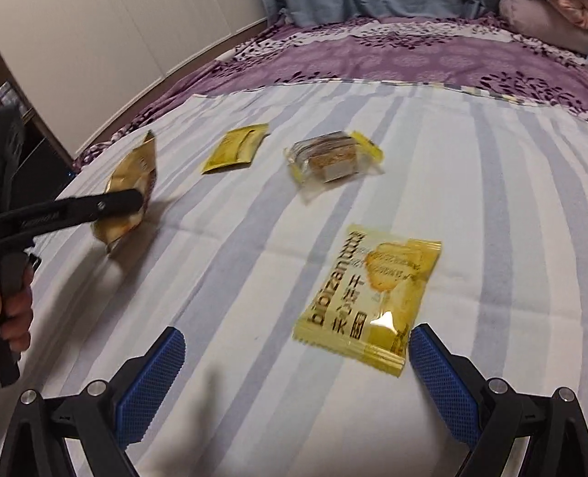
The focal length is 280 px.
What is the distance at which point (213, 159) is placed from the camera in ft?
0.914

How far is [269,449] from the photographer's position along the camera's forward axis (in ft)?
0.321

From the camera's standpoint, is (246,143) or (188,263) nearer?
(188,263)

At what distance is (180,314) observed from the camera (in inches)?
6.48

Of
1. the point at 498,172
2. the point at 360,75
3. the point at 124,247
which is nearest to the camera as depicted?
the point at 498,172

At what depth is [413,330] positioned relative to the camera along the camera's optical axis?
0.349ft

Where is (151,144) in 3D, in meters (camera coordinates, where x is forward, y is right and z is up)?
(0.208, -0.121, 0.080)

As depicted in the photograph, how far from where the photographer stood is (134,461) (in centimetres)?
10.1

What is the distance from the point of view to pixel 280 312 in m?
0.145

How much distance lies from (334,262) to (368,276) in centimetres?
2.3

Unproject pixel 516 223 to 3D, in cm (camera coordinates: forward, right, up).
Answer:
(13.3, 13.6, 1.0)

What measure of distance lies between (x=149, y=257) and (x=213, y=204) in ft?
0.235

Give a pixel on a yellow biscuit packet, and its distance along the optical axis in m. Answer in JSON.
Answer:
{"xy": [371, 299], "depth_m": 0.126}

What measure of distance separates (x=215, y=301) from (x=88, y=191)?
0.442 meters

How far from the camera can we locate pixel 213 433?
0.108 m

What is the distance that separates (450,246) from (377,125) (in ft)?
0.538

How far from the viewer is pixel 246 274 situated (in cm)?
17.0

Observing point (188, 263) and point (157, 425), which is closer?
point (157, 425)
